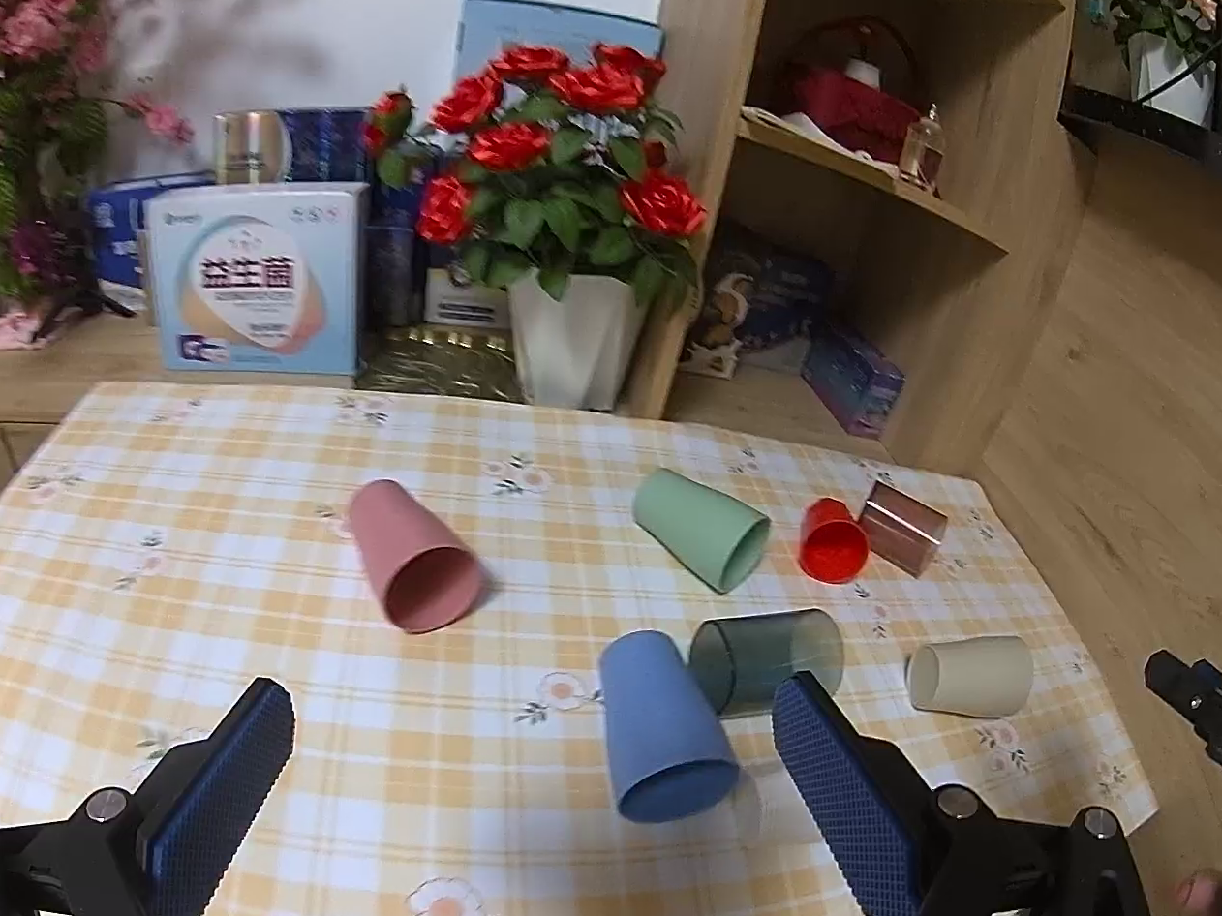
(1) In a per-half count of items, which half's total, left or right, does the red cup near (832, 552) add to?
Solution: right
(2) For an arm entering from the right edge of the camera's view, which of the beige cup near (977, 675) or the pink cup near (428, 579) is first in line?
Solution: the beige cup
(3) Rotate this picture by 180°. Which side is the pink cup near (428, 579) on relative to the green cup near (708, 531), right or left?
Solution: right
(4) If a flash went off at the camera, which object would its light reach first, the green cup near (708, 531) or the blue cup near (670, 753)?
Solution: the blue cup
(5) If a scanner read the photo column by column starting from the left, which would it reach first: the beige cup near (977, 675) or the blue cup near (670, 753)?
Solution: the blue cup
